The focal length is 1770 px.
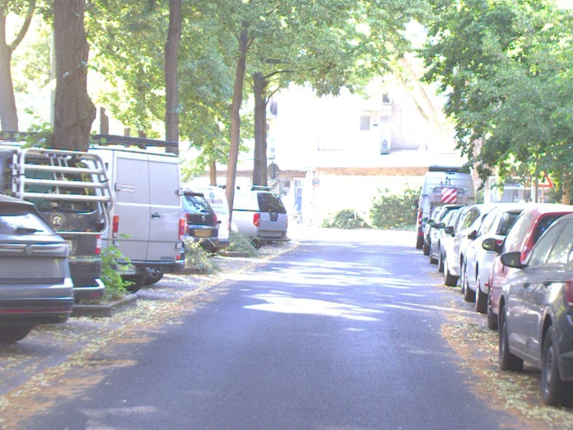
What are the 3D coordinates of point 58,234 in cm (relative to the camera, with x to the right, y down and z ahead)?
(-215, 19, 1675)

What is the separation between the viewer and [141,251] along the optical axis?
2520 centimetres

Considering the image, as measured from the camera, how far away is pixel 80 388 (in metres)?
13.9

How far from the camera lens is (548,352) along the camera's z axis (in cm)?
1344

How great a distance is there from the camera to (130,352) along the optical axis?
17081 millimetres

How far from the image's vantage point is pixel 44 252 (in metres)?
16.5

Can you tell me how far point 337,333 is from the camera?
19.6 m

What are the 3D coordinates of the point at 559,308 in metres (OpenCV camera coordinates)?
(1.99, 0.68, 12.91)

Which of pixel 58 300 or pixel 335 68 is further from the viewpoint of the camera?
pixel 335 68

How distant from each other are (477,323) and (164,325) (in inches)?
149

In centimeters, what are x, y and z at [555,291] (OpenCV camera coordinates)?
(205, 58, 1349)

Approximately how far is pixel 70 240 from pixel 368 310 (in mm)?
7297

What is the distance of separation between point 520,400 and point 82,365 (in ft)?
15.2

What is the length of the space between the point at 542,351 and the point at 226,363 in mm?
3333

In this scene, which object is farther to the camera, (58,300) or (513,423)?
(58,300)

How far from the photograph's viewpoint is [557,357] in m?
13.3

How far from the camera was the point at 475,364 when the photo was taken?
53.0 feet

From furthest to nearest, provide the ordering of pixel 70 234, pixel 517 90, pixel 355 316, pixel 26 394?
1. pixel 517 90
2. pixel 355 316
3. pixel 70 234
4. pixel 26 394

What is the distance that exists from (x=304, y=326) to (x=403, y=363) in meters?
4.50

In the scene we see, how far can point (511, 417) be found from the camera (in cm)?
1239

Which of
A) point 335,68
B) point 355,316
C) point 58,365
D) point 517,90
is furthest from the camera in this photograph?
point 335,68

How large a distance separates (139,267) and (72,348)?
7587mm
